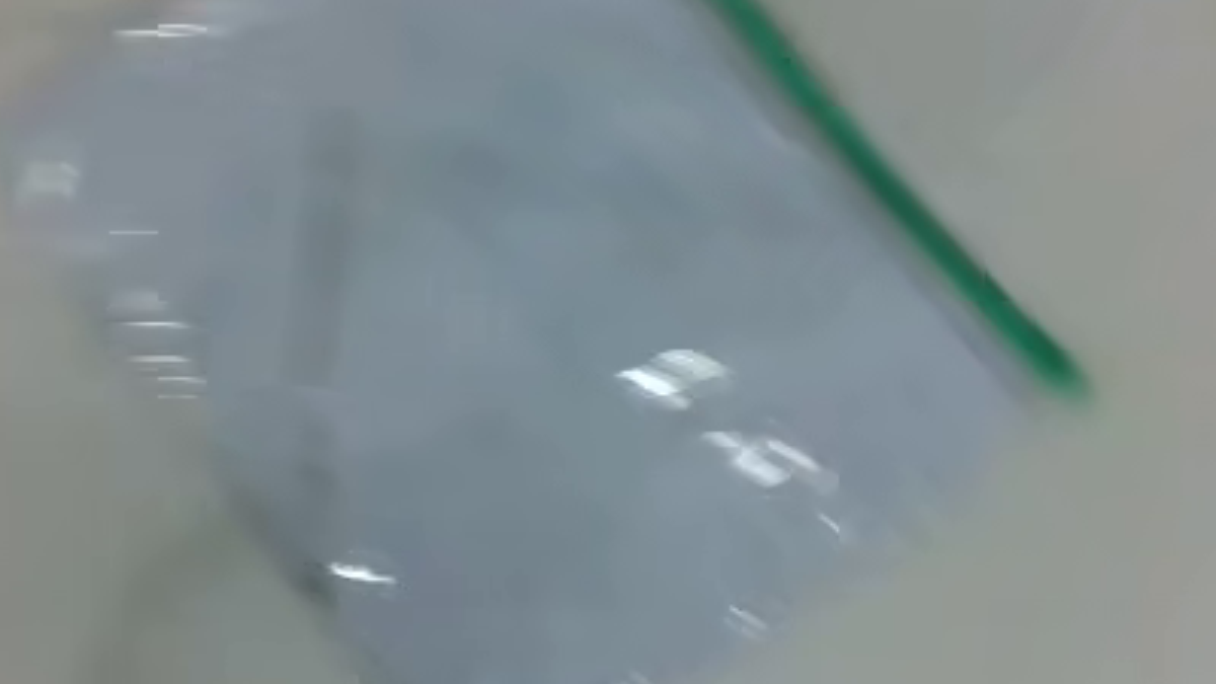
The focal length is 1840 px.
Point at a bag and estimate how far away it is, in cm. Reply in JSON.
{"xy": [503, 296], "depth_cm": 60.5}
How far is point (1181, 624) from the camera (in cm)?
56.1
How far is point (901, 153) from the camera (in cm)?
59.8
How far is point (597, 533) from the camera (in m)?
0.586
